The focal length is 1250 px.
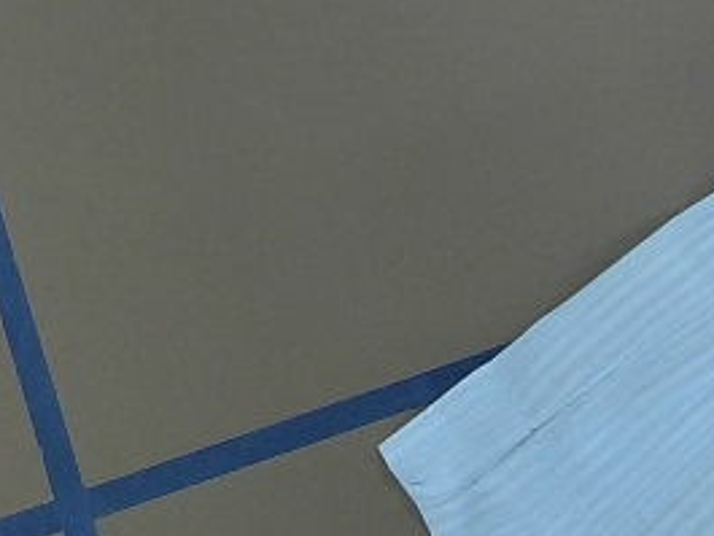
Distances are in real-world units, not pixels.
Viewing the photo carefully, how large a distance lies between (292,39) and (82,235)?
97 millimetres

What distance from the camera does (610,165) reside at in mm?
428

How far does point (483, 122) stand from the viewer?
426 millimetres

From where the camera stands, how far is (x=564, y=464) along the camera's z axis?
1.338ft

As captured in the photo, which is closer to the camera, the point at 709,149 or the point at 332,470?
the point at 332,470

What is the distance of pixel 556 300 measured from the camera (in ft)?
1.381

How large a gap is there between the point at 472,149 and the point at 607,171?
0.046 m

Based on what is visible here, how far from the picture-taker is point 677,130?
0.432 metres

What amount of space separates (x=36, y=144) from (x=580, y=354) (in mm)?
192

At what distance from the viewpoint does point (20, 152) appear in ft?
1.346

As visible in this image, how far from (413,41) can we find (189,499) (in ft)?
0.558

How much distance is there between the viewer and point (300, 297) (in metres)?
0.412

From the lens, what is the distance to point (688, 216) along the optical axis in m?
0.425

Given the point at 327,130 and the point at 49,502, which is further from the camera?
the point at 327,130

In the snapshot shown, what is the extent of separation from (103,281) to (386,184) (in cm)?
9.9

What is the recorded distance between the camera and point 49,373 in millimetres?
401

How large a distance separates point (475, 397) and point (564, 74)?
0.116 metres

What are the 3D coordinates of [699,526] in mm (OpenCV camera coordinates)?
(108, 82, 409)

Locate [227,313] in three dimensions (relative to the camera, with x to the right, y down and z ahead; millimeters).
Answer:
(-42, 15, 409)

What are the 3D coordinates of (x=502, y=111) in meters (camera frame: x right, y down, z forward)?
(0.050, -0.053, 0.428)
